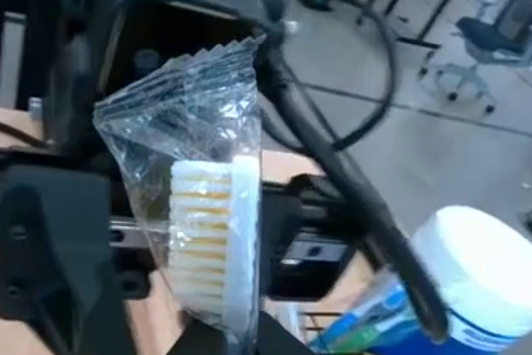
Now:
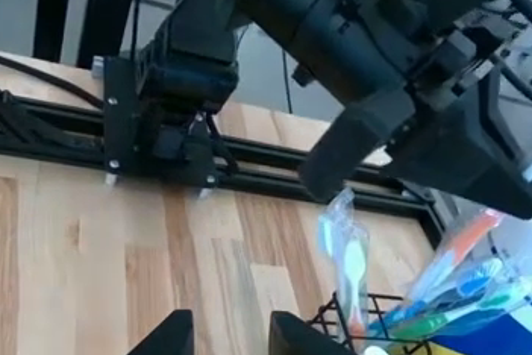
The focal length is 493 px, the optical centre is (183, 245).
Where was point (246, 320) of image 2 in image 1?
hidden
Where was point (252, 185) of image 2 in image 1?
hidden
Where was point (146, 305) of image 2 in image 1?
hidden
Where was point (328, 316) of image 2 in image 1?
hidden
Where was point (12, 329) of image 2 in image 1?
out of view
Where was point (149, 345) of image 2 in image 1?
on the gripper
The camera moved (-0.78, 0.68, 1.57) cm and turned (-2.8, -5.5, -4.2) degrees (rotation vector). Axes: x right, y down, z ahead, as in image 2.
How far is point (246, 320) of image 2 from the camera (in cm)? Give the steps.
Same point in image 1: hidden, so can't triangulate
Depth by eye ≈ 46.4 cm
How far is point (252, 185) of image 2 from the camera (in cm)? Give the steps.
Same point in image 1: hidden, so can't triangulate
Depth by eye ≈ 57.9 cm
